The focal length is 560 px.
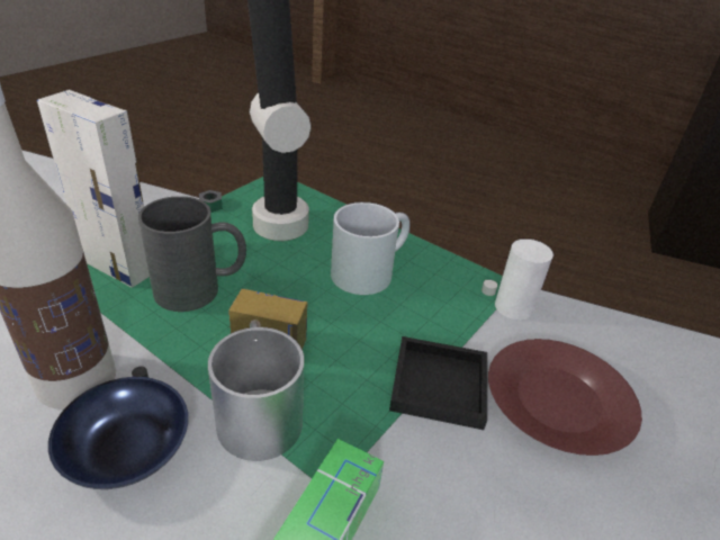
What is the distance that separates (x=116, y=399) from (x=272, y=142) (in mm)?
341

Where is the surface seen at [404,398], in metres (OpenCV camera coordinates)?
(0.043, 0.125, 0.542)

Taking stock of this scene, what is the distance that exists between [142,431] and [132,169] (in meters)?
0.277

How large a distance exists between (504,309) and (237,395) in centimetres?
35.8

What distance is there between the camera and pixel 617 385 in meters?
0.585

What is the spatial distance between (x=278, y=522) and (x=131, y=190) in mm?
379

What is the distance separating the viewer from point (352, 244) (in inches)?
25.38

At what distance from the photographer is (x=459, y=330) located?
2.131ft

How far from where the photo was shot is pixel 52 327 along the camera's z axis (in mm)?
461

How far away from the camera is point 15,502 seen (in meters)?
0.445

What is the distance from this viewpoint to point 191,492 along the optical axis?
466mm

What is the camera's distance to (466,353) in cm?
60.1

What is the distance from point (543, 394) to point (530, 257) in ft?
0.491

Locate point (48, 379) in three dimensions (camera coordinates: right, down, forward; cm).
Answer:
(-28.1, 9.9, 49.4)

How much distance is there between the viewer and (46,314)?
17.77 inches

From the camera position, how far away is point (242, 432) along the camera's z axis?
1.537 feet

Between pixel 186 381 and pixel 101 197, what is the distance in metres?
0.222

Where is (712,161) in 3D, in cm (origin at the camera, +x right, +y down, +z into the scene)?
(119.7, -36.9, 194.8)
